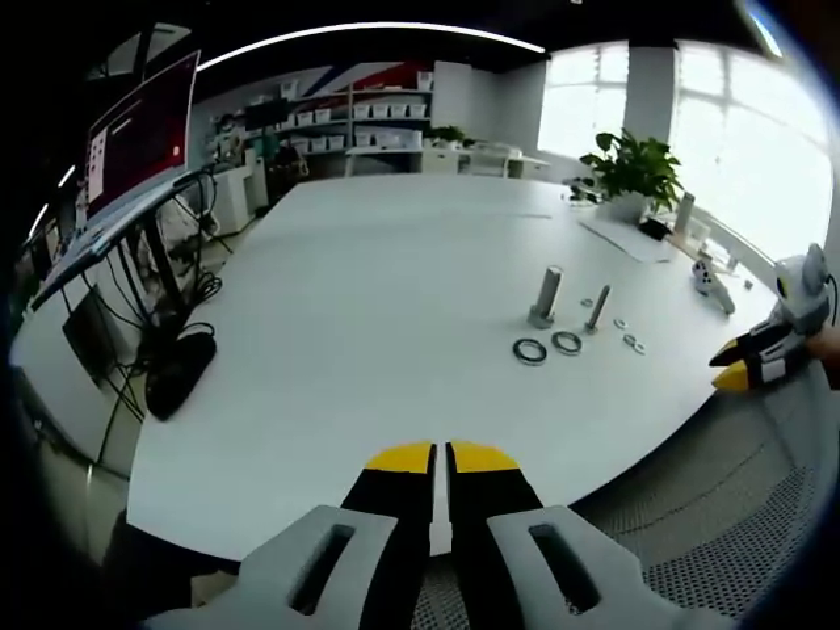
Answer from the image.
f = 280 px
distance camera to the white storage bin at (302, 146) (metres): 3.562
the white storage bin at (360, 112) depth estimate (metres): 3.545
